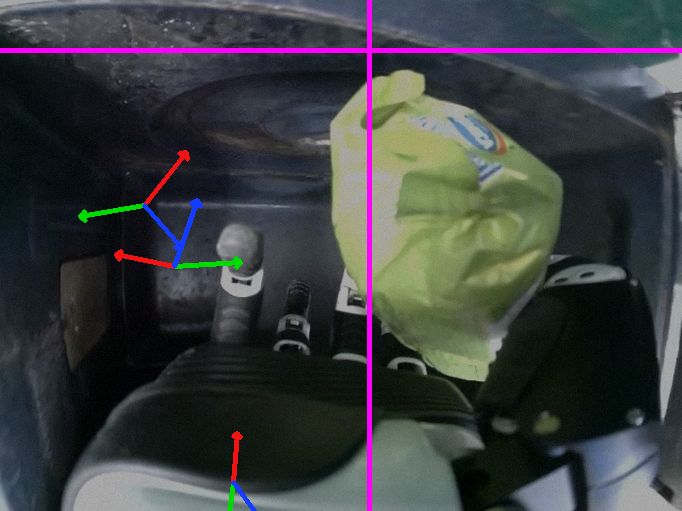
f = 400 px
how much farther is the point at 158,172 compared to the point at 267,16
9.5 in
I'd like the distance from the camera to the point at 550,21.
5.2 in
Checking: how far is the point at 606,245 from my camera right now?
8.3 in
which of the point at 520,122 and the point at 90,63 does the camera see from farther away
the point at 520,122
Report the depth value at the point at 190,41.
4.5 in
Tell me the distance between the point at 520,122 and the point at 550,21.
2.2 in
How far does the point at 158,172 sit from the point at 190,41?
9.9 in
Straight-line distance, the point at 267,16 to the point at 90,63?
2.6 in
